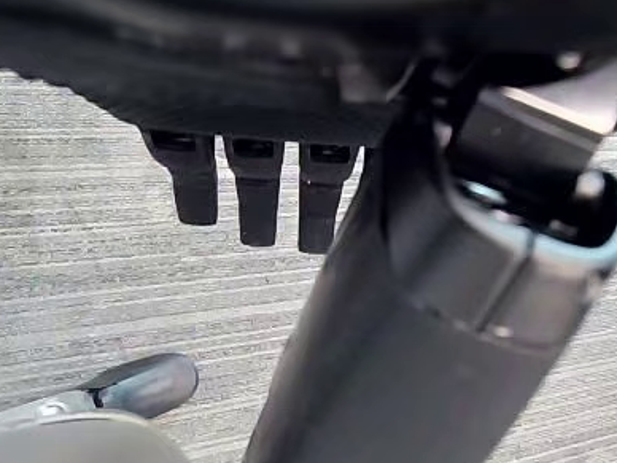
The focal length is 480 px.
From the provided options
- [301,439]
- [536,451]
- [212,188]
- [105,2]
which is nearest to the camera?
[105,2]

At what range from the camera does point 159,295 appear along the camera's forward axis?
63.1cm

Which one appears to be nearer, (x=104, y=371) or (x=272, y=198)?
(x=272, y=198)

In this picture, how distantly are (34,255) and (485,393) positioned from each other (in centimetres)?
65.2

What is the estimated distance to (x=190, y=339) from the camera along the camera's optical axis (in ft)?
2.066

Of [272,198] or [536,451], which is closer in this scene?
[272,198]

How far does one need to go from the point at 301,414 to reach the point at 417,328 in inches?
1.18

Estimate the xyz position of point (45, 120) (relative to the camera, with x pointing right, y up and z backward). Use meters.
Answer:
(-0.333, 0.140, -0.636)

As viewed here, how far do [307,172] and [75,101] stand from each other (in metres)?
0.615

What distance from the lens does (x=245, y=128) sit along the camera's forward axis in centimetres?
8.7

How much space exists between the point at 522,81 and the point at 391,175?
19mm

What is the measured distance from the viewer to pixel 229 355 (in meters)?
0.637

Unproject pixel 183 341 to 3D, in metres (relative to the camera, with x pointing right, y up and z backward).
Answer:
(-0.162, -0.143, -0.628)

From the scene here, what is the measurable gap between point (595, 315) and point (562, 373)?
0.115m

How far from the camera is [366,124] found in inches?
2.85

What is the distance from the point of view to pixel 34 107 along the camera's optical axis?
0.636 m

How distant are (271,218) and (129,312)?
19.99 inches

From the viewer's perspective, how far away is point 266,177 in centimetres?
15.0

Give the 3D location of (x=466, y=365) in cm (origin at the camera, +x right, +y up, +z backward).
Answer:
(2.2, -1.8, -6.4)

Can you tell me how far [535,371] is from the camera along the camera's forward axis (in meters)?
0.064

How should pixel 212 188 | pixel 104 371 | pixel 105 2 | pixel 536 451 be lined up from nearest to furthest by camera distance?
pixel 105 2 < pixel 212 188 < pixel 104 371 < pixel 536 451

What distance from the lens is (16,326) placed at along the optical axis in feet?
1.944

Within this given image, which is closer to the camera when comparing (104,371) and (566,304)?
(566,304)
